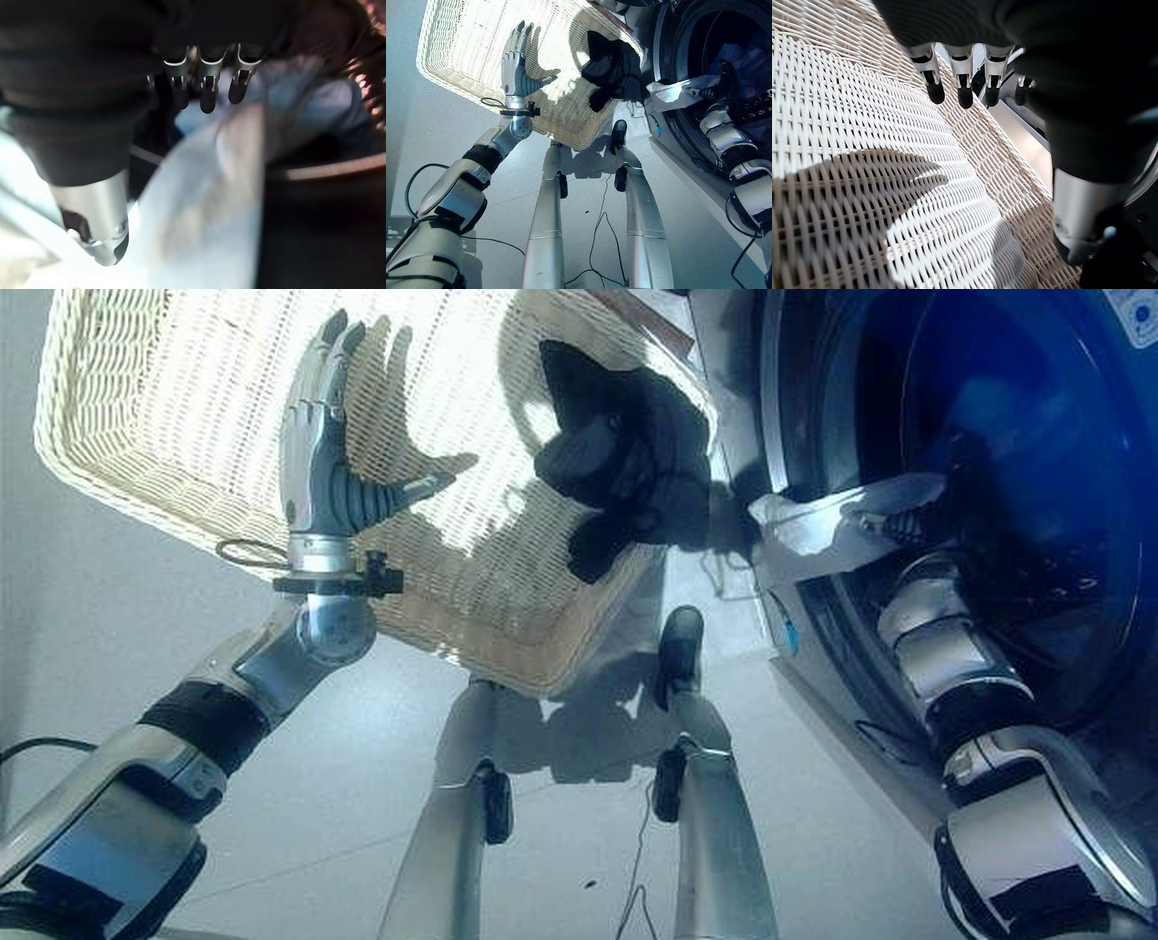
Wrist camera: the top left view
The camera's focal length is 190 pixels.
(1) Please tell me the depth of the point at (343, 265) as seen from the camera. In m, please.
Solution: The point at (343, 265) sits about 0.129 metres away.
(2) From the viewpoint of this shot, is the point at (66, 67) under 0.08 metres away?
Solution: Yes
